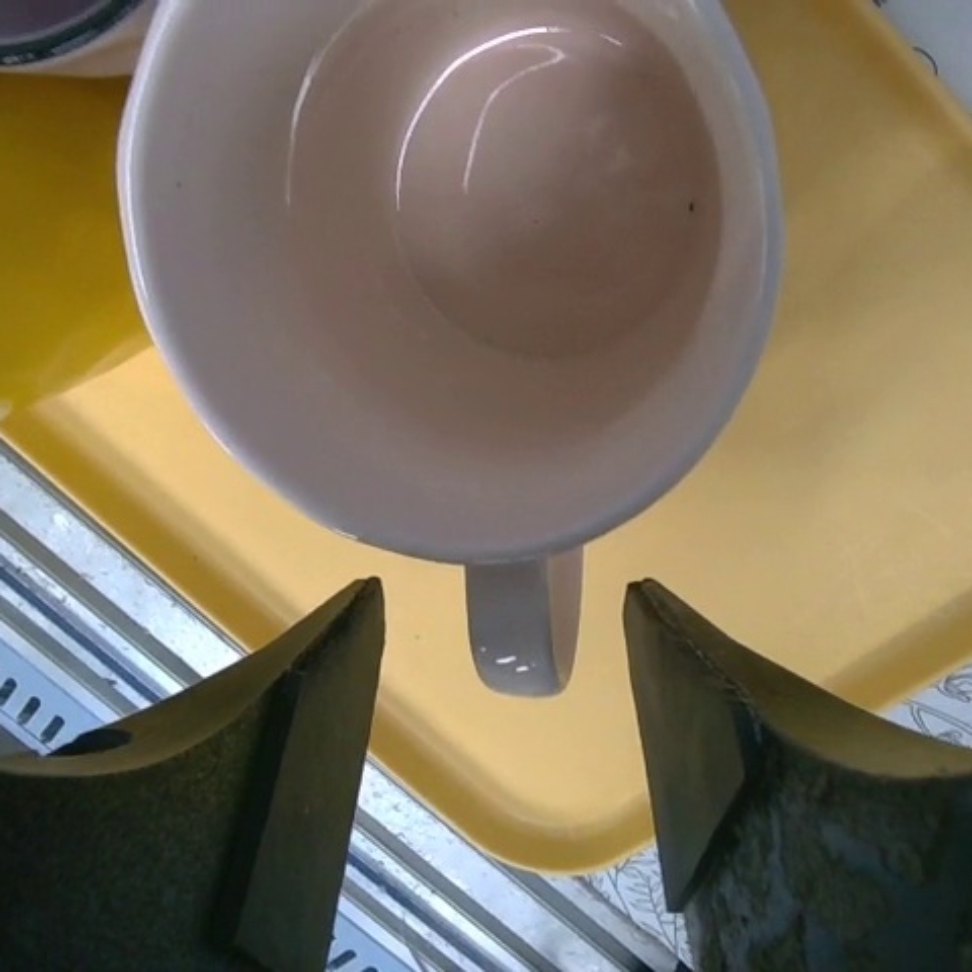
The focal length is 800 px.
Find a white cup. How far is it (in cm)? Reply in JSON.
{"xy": [341, 244], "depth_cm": 15.3}
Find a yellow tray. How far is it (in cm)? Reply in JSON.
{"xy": [926, 476], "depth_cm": 18.3}
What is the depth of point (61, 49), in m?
0.106
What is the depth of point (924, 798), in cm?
4.4
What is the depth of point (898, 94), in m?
0.154
